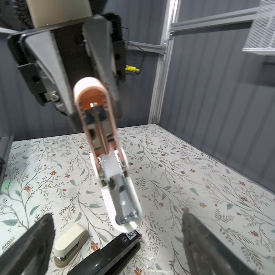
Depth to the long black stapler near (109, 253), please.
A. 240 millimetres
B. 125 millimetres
A.

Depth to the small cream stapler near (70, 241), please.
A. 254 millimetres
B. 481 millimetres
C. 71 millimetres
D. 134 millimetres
A.

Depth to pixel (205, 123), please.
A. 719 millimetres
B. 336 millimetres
A.

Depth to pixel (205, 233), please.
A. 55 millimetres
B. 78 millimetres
B.

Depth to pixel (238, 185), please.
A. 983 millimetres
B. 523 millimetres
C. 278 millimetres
B.

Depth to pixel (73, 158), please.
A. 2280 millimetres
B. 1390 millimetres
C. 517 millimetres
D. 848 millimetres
C.

